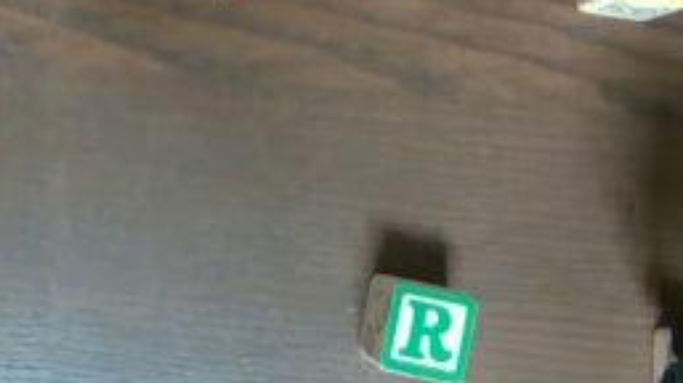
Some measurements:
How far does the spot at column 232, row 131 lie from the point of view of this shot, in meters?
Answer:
Approx. 0.321 m
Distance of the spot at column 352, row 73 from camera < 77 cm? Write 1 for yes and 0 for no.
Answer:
1
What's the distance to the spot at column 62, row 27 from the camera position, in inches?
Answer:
Approx. 12.1 in
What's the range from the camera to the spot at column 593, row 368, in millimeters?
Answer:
Approx. 354 mm
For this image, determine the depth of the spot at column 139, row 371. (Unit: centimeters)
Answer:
Approx. 31.4 cm
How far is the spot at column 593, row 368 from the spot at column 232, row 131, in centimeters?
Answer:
Approx. 16.5 cm
